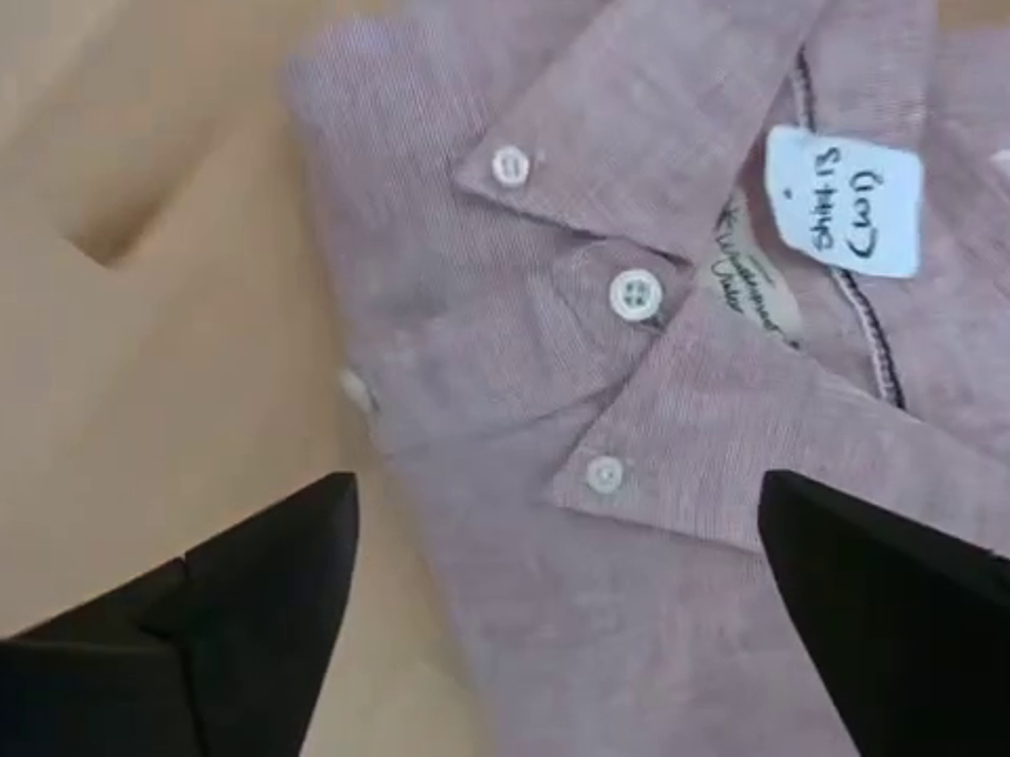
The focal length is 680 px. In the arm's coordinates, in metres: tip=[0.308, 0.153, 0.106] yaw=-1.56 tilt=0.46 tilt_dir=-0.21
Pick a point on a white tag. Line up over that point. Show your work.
White tag: at (844, 200)
Going straight down, the gripper lands at: (507, 478)
Error right in the image ≈ 0.090 m
Error up in the image ≈ 0.073 m
Image right, in the arm's axes = (cos(yaw), sin(yaw)) = (cos(-1.56), sin(-1.56)) = (0.011, -1.000)
Image up, in the arm's axes = (-sin(yaw), cos(yaw)) = (1.000, 0.011)
Move = error right * image right + error up * image up = 0.090 * (0.011, -1.000) + 0.073 * (1.000, 0.011) = (0.074, -0.089) m
New position = tip + move = (0.308, 0.153) + (0.074, -0.089) = (0.382, 0.064) m
Length of the move = sqrt(0.074^2 + (-0.089)^2) = 0.116 m
Already lined up (within 0.02 m)? 0.116 >= 0.02, so no
